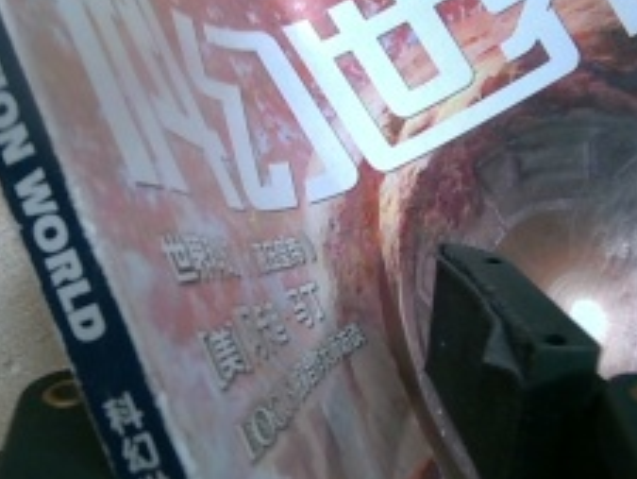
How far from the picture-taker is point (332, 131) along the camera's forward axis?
137 mm

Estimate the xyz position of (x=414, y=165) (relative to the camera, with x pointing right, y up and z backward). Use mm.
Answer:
(20, 16, -135)

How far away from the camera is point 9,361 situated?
0.353 ft

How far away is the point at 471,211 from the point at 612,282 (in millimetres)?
28

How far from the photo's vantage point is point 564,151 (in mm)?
138

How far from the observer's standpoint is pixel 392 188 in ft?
0.449

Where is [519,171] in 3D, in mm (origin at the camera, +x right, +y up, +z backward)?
(40, 14, -128)

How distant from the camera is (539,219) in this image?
122 mm

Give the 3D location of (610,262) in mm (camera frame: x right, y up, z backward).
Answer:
(54, -4, -119)

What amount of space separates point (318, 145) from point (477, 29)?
0.152ft

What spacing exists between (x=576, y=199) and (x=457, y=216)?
2.3 cm

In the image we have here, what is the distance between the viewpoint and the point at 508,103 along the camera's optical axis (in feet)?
0.464

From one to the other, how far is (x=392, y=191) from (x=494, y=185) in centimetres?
2.1

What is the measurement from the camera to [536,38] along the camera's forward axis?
0.471 ft

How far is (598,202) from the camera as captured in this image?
4.94 inches

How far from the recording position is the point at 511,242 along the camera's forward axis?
12.0 centimetres
